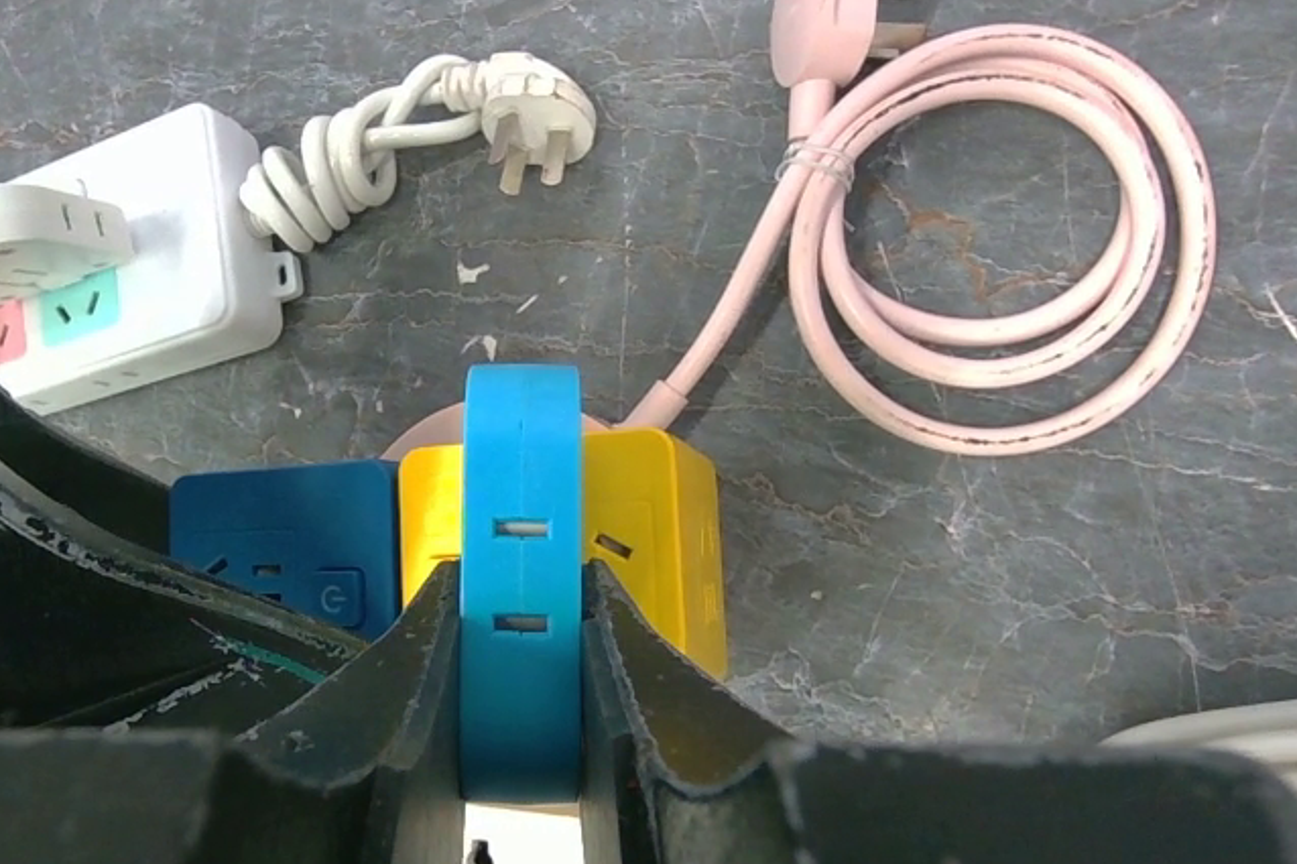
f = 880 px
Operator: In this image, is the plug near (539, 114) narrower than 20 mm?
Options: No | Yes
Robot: No
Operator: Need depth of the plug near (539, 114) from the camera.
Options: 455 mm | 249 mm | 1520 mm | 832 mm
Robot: 249 mm
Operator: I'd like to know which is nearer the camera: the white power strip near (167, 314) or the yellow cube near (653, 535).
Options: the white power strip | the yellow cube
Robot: the yellow cube
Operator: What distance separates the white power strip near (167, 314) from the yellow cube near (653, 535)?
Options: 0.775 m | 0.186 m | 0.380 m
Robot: 0.186 m
